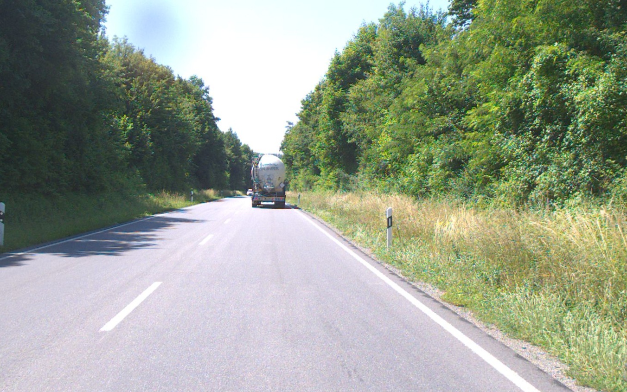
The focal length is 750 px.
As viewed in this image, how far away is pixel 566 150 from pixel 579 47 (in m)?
2.59

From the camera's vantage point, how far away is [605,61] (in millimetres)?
18384

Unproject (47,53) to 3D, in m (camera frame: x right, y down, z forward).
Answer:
(-11.17, -5.73, 31.06)

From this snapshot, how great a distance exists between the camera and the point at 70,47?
1377 inches

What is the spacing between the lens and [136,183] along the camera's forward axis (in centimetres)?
6026

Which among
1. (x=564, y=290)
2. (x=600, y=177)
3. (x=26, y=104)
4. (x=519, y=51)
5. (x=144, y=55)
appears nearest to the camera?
(x=564, y=290)

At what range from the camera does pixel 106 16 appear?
36.5 metres

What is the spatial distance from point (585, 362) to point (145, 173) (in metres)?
62.8

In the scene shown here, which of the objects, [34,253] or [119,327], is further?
[34,253]

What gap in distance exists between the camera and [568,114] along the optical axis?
64.4 feet

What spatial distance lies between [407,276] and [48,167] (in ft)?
87.0

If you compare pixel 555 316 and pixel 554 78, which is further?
pixel 554 78

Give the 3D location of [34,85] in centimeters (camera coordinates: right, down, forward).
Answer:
(-1317, -495, 3480)

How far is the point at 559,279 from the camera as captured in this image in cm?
963

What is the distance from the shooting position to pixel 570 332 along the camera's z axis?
24.1ft

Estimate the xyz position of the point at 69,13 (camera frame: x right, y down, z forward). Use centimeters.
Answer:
(-988, -706, 2998)

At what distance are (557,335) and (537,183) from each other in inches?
545

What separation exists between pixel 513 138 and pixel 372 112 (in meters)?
32.1

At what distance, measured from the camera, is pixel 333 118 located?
2427 inches

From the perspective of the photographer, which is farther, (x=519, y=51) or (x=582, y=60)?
(x=519, y=51)

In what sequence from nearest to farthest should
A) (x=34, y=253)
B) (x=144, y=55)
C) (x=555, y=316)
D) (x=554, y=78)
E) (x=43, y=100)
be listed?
1. (x=555, y=316)
2. (x=34, y=253)
3. (x=554, y=78)
4. (x=43, y=100)
5. (x=144, y=55)

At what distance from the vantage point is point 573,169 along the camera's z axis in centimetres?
1960

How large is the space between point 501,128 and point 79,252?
43.8 feet
